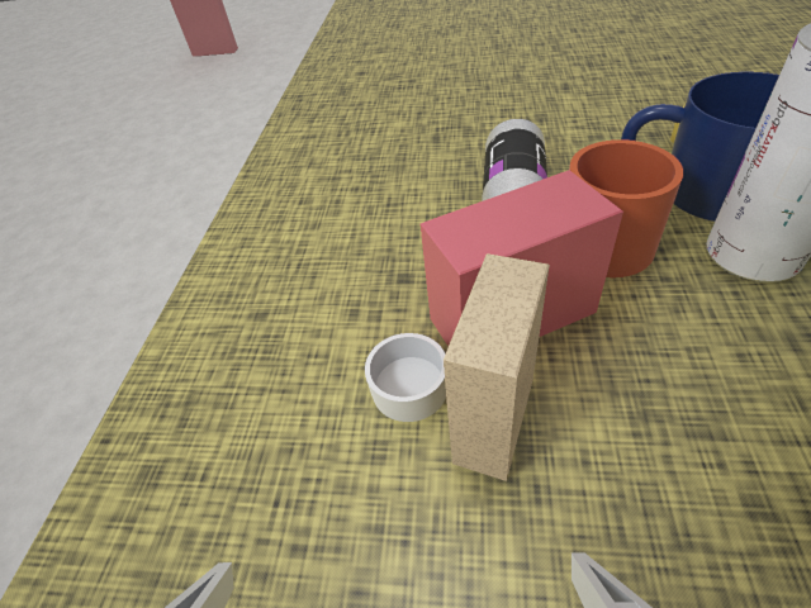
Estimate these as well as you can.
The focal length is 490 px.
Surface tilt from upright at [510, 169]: 78 deg
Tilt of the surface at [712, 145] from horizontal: 89 deg
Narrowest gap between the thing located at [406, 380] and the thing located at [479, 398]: 14 mm
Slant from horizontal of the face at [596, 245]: 90 deg
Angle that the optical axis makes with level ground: 47 deg
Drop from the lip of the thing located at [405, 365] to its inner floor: 18 mm
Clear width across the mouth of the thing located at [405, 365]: 38 mm
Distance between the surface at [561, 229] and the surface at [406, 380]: 115 mm
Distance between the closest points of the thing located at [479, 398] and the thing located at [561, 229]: 5 mm
